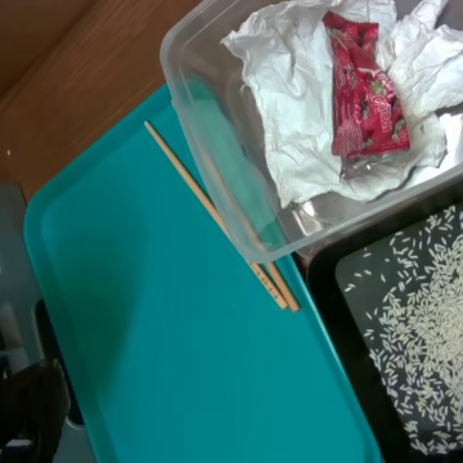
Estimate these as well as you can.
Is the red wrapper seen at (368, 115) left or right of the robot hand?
right
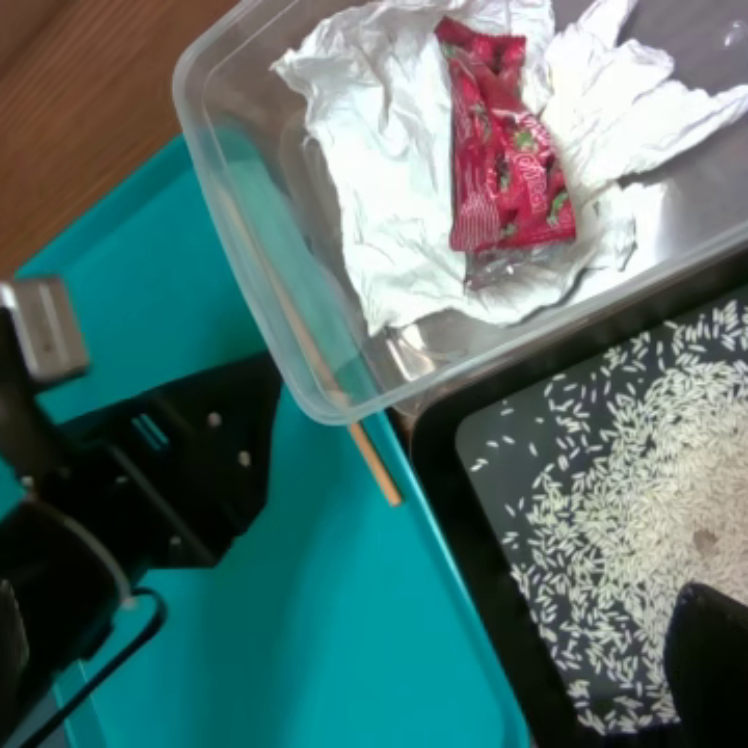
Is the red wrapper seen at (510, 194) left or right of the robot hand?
right
